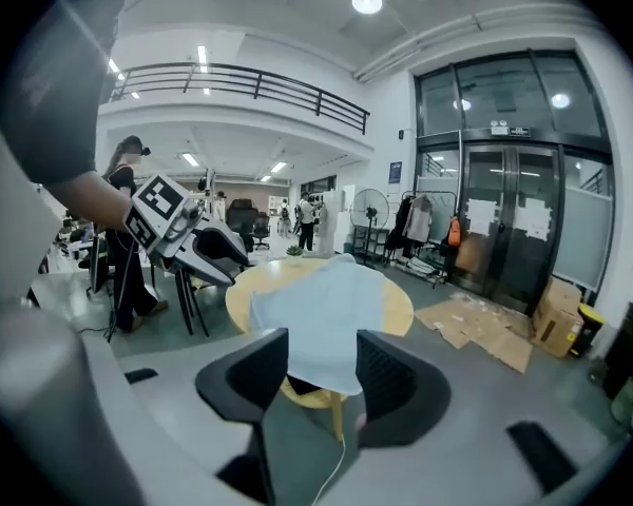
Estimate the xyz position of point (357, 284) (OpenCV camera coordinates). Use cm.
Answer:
(14.5, 11.2, 55.3)

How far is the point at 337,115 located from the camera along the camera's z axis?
291.6cm

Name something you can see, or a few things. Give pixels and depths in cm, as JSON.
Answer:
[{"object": "towel", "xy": [323, 314], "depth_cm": 37.2}]

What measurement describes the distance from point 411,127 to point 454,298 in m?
3.25

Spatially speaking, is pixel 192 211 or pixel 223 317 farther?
pixel 223 317

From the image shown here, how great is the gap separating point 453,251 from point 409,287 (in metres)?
1.00

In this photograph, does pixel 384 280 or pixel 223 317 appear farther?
pixel 223 317

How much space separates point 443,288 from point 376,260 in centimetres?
144.6

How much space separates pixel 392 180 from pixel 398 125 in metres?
1.23

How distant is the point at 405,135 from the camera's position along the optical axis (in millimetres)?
2481

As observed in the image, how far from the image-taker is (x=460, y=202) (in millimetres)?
2052

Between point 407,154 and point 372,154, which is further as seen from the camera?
point 372,154

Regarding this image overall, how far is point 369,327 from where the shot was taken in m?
0.33

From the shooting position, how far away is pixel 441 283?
232.3cm

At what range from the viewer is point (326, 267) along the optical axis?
0.68 m

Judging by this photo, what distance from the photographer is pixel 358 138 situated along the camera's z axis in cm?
295.8

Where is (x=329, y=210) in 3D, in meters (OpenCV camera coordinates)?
(0.360, -1.180, 4.293)

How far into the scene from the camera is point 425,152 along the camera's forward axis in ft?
8.10
